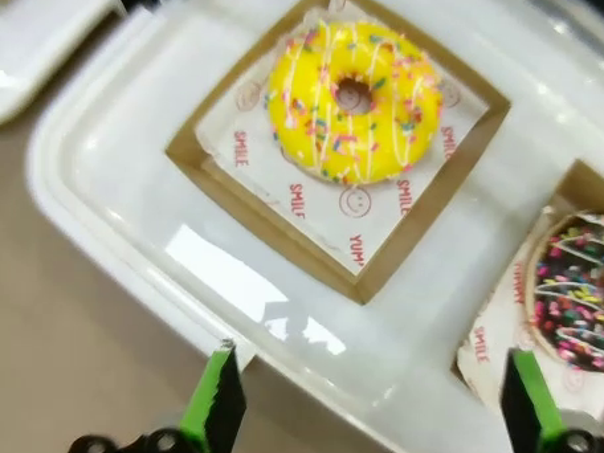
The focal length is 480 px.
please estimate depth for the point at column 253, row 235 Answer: 255 mm.
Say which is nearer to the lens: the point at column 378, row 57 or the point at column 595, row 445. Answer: The point at column 595, row 445.
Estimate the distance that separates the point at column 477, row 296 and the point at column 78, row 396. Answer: 240 mm.
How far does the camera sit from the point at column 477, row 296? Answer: 254 mm.
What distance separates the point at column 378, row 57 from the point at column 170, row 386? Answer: 213 mm.
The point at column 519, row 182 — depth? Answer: 266 mm.
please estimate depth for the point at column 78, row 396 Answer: 253 mm.
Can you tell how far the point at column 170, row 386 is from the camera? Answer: 255 mm.
